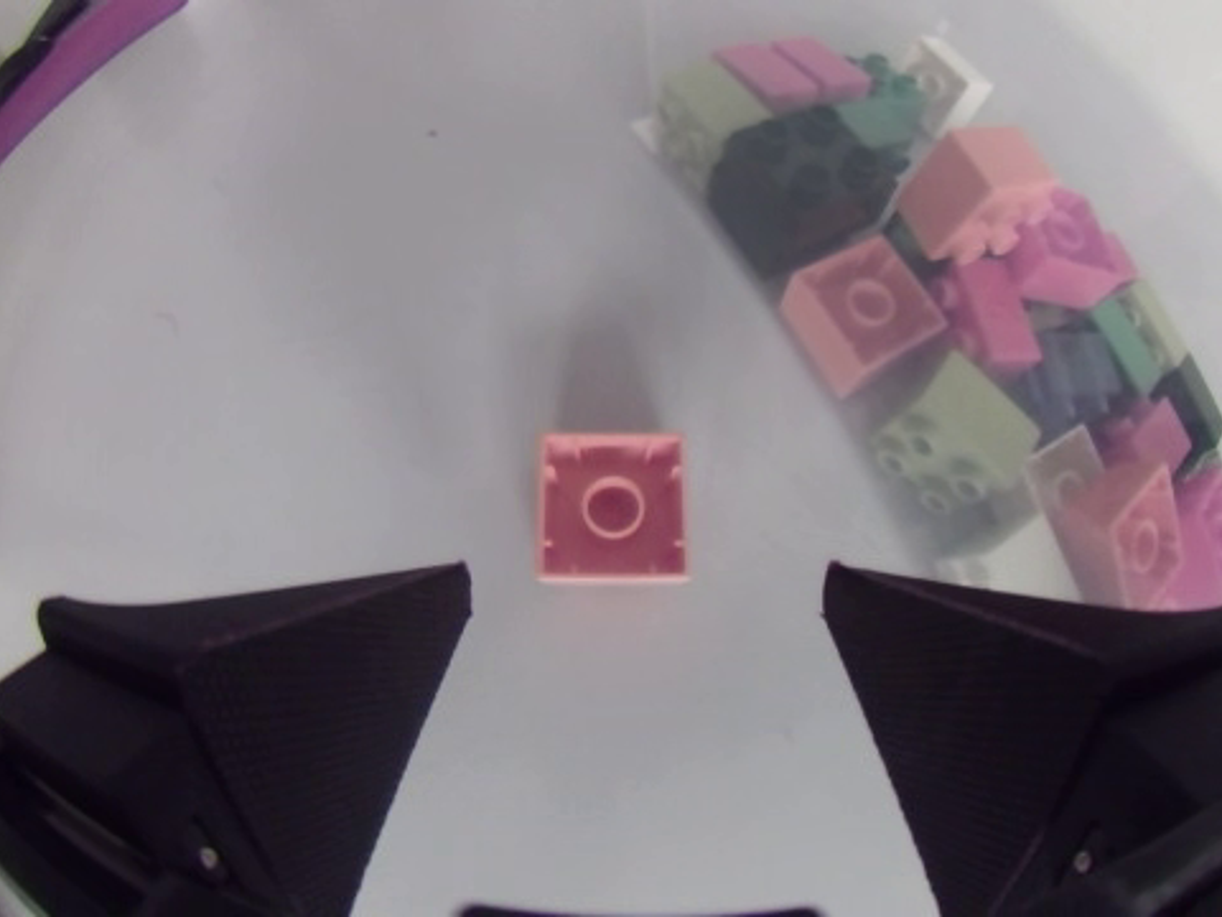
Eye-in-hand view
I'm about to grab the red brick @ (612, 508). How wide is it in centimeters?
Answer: 3.1 cm.
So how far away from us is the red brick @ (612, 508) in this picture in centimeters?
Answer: 12.3 cm.
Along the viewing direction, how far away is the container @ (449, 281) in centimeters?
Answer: 16.0 cm.
